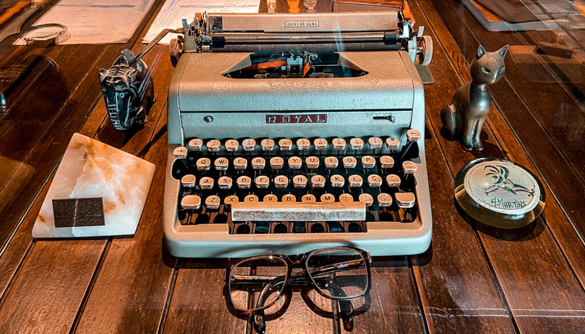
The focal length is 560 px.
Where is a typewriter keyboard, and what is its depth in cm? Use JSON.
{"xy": [297, 182], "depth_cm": 56.1}
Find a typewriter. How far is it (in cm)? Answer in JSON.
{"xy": [297, 136], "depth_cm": 60.3}
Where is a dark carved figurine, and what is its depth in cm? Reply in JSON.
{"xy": [474, 99], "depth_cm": 62.7}
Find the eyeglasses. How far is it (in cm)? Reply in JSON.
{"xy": [315, 273], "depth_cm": 53.9}
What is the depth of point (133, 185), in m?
0.614
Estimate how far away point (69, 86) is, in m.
0.788
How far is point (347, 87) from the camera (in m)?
0.579
